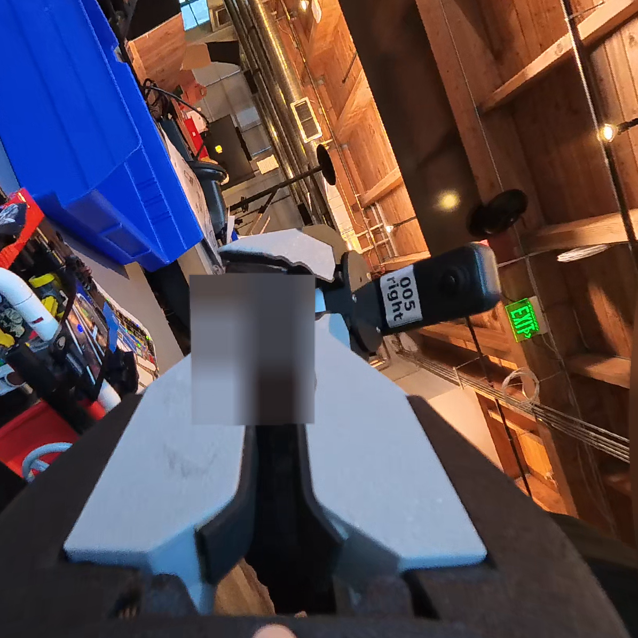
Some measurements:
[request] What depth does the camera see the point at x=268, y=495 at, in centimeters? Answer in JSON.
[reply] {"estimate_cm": 38.2}
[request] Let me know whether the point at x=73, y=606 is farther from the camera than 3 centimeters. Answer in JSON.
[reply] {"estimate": true}
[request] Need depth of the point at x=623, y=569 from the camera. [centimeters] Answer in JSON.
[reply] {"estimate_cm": 31.0}
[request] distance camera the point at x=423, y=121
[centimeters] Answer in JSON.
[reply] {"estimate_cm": 410.5}
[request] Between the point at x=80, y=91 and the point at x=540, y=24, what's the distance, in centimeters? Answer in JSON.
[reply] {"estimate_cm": 413.5}
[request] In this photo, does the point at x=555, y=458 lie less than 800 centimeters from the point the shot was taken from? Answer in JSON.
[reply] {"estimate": true}
